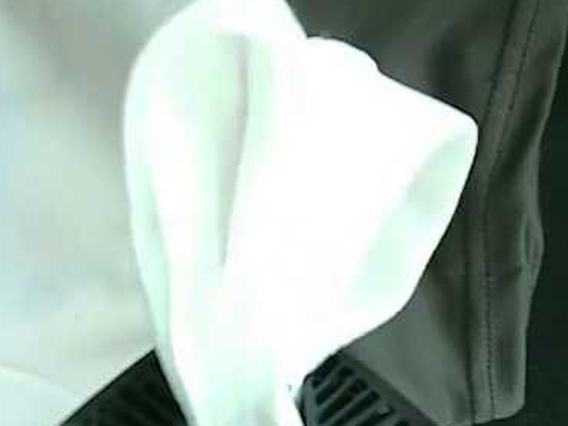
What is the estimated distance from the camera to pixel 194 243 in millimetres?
113

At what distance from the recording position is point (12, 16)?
0.635 ft

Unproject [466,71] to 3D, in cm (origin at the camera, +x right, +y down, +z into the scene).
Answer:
(6.3, -4.9, 24.2)

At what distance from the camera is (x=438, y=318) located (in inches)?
9.48

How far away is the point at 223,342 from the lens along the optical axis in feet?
0.364

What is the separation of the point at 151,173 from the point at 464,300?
0.528ft

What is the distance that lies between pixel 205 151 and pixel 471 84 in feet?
0.503

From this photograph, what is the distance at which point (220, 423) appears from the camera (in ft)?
0.353

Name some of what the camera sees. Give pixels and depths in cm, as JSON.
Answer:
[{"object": "folded grey shirt", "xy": [512, 115], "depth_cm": 24.7}]

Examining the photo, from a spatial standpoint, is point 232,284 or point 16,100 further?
point 16,100

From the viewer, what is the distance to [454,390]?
0.793 feet

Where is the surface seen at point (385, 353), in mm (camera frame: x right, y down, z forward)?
(34, 47, 231)

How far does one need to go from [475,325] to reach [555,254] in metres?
0.046

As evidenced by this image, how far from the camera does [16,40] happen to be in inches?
7.62

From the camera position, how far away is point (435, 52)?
0.239 metres

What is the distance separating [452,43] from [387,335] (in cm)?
10.2

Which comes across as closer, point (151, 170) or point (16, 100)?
point (151, 170)

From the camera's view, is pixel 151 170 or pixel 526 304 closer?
pixel 151 170
